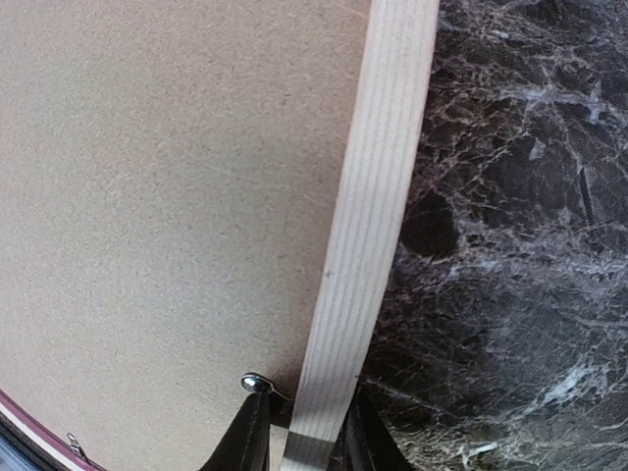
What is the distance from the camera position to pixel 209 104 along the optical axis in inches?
3.29

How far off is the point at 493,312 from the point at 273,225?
0.07 meters

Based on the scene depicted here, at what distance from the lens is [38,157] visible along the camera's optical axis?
3.93 inches

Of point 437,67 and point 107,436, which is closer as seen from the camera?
point 437,67

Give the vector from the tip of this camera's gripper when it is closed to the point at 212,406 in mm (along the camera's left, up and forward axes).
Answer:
(33, -8, 11)

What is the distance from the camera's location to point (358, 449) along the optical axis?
6.4 cm

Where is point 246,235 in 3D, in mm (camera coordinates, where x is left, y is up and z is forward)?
(16, 0, 89)

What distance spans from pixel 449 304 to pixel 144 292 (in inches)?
3.69

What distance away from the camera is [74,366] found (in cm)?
11.9

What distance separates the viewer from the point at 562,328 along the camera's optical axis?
8.1 centimetres

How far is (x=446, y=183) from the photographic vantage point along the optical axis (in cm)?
8.1

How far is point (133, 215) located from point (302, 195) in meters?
0.05

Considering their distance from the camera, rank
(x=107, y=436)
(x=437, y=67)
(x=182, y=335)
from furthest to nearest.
(x=107, y=436), (x=182, y=335), (x=437, y=67)

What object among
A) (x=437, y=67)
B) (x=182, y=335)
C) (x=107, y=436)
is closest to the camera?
(x=437, y=67)

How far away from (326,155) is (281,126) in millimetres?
14

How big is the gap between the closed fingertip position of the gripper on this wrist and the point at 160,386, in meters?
0.06

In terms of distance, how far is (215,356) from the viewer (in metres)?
0.10

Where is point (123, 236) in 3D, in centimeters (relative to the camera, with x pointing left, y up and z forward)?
(5.8, 0.0, 9.7)

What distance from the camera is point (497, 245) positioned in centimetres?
8.1

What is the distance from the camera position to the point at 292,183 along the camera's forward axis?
84mm

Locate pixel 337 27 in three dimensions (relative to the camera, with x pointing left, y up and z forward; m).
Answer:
(-0.008, 0.052, 0.073)

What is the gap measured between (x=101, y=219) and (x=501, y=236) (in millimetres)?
122

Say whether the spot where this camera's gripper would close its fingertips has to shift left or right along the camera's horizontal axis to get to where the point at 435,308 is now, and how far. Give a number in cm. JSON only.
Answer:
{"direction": "right", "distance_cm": 3.6}

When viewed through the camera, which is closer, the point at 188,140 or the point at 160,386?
the point at 188,140

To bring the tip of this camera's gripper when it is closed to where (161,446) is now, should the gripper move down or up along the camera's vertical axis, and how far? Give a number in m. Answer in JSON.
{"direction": "down", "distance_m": 0.040}
